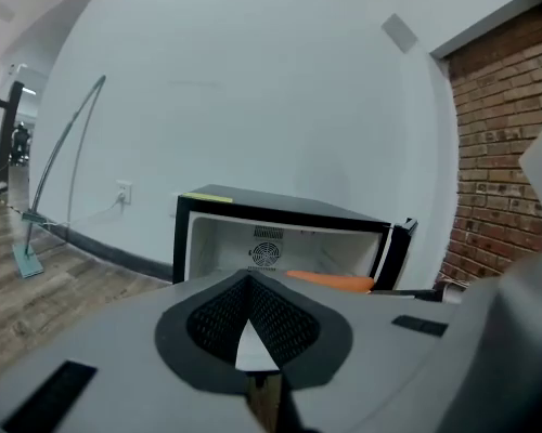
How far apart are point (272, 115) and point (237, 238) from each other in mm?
481

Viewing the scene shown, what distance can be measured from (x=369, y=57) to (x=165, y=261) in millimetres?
1423

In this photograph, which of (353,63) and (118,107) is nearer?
(118,107)

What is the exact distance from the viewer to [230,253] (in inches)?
18.55

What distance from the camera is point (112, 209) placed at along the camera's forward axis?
54.1cm

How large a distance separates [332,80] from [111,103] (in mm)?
1039

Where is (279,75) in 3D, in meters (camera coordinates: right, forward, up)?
(0.054, 0.531, 0.577)

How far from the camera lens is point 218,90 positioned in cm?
50.9

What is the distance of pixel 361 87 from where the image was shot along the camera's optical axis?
1.943 feet

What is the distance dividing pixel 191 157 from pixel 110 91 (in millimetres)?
587

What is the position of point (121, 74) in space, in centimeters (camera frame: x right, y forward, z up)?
(-69.1, 39.5, 66.1)

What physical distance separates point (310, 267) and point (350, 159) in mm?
469

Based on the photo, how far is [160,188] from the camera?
22.09 inches

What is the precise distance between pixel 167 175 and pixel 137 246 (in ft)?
1.193

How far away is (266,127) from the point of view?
22.53 inches

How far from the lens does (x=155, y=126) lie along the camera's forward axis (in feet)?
1.637

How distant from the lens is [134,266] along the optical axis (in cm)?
60.9

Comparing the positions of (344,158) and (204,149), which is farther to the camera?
(344,158)

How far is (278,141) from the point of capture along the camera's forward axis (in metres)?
0.591

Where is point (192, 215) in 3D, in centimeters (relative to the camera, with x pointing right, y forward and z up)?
(-11.8, 23.0, -0.1)

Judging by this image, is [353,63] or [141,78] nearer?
[141,78]
